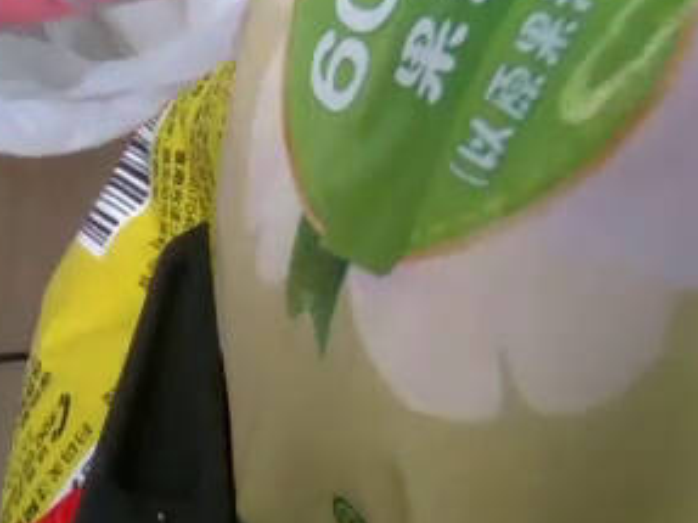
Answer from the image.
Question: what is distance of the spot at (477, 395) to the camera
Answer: 5.9 centimeters

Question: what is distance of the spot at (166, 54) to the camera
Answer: 38.6 centimeters

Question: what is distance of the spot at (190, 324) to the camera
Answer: 8.7 centimeters

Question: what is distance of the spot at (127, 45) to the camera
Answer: 37.8 centimeters

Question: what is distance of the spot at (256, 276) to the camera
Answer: 7.4 centimeters

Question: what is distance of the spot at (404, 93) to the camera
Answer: 6.3 centimeters

